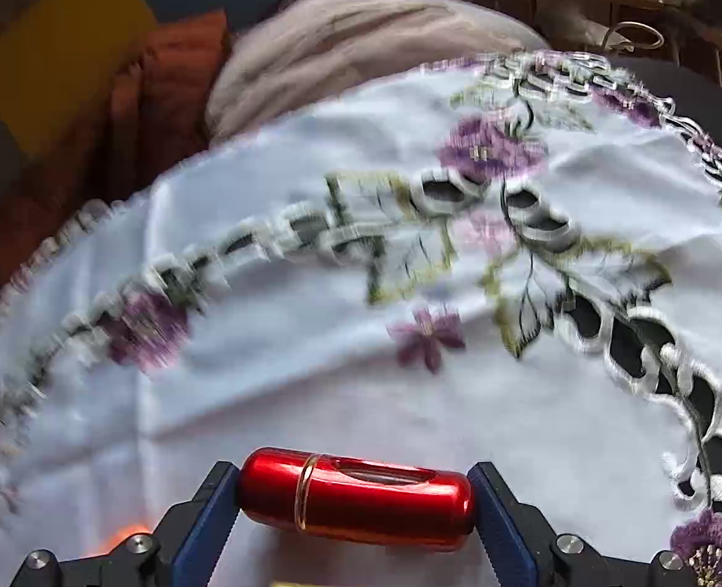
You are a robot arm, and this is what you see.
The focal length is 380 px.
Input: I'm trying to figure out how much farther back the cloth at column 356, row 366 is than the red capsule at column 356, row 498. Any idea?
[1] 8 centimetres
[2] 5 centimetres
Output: [2] 5 centimetres
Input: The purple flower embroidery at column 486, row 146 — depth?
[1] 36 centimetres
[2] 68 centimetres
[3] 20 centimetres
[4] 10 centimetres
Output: [3] 20 centimetres
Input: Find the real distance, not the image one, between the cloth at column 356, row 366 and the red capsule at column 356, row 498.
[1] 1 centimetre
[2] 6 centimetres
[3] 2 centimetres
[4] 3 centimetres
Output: [2] 6 centimetres
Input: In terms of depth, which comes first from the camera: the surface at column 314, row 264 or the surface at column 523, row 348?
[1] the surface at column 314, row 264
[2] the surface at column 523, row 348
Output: [2] the surface at column 523, row 348
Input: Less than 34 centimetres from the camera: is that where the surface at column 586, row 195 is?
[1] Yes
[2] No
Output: [1] Yes
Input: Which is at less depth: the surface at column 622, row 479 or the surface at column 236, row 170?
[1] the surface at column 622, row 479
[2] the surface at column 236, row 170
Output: [1] the surface at column 622, row 479
